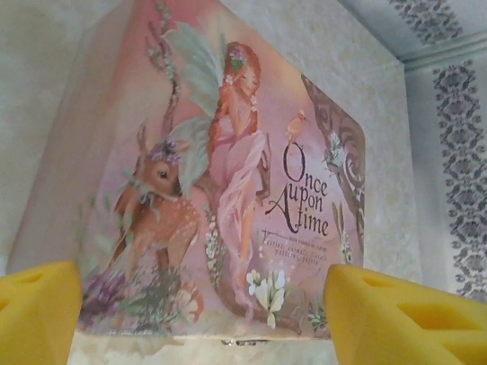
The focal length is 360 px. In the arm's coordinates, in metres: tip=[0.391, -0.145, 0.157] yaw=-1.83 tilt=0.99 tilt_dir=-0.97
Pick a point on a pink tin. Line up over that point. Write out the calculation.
Pink tin: at (215, 185)
Spot straight below the gripper: (98, 267)
Gap right in the picture ~ 0.063 m
Gap up in the picture ~ 0.037 m
Picture right, in the arm's axes = (cos(yaw), sin(yaw)) = (cos(-1.83), sin(-1.83)) = (-0.256, -0.967)
Picture up, in the arm's axes = (-sin(yaw), cos(yaw)) = (0.967, -0.256)
Move = gap right * picture right + gap up * picture up = 0.063 * (-0.256, -0.967) + 0.037 * (0.967, -0.256) = (0.020, -0.070) m
Target = tip + move = (0.391, -0.145) + (0.020, -0.070) = (0.411, -0.215) m
Length of the move = sqrt(0.020**2 + (-0.070)**2) = 0.073 m
Already lined up (within 0.02 m)? 0.073 >= 0.02, so no
